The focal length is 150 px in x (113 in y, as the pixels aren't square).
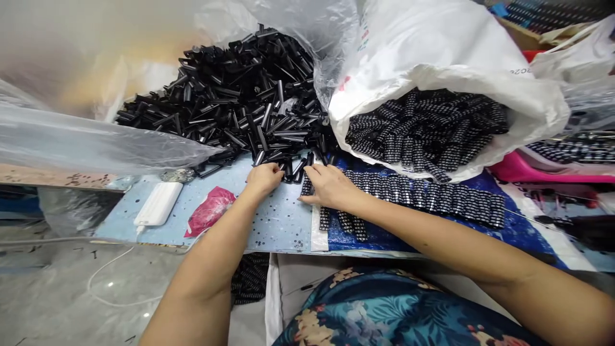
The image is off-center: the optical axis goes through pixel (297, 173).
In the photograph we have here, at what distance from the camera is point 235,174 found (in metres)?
0.447

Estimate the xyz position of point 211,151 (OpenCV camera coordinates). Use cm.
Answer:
(-25.3, -8.5, 44.3)

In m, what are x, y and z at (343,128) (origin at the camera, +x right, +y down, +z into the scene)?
(0.100, -0.126, 0.323)

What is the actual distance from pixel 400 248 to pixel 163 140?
0.622m

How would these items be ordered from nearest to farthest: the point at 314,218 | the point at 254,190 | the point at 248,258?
1. the point at 254,190
2. the point at 314,218
3. the point at 248,258

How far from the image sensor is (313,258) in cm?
37.2

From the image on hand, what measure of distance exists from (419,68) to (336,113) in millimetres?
171

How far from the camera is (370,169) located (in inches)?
16.38

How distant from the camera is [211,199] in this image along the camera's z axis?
35.5cm

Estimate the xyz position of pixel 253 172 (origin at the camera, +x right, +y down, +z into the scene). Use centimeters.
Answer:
(-10.2, -0.2, 35.6)

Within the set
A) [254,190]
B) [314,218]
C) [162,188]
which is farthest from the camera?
[162,188]

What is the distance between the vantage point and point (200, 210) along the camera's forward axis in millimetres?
347

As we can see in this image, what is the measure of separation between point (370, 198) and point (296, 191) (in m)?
0.187

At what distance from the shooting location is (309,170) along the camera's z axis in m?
0.331

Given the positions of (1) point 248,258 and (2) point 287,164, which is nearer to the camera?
(2) point 287,164

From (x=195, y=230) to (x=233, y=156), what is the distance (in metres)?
0.264

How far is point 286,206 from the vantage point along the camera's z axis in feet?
1.234

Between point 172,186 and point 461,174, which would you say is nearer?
point 461,174

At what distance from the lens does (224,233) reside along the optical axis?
0.246 m

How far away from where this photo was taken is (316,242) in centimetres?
31.8

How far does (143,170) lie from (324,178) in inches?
19.78

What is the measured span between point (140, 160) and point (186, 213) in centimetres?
23.2
